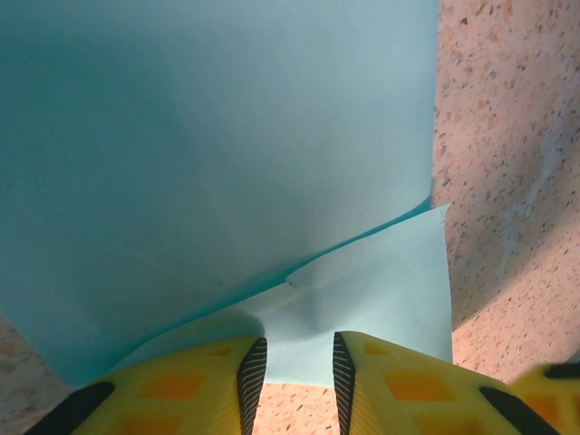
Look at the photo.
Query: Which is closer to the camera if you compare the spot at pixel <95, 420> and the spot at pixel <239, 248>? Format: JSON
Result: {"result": "spot at pixel <95, 420>"}
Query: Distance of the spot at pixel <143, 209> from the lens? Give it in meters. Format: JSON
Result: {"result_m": 0.062}
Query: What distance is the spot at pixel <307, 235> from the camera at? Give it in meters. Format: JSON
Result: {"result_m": 0.085}
